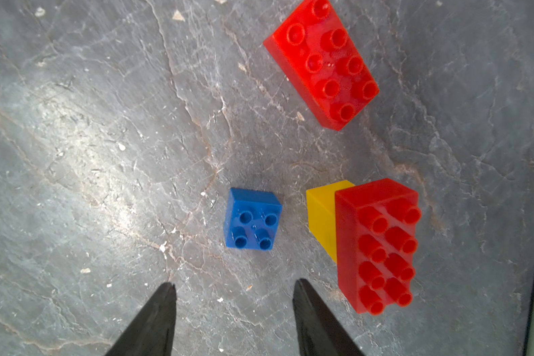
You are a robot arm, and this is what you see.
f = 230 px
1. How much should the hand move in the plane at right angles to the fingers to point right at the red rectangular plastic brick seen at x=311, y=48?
right by 3.9 cm, then up by 8.9 cm
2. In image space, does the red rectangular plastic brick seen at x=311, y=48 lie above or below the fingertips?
above
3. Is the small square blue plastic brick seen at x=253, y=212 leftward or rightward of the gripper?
right
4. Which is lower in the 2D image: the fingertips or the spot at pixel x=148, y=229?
the fingertips
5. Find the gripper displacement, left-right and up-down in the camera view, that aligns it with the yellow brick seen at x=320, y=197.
right by 5.6 cm, then up by 0.7 cm
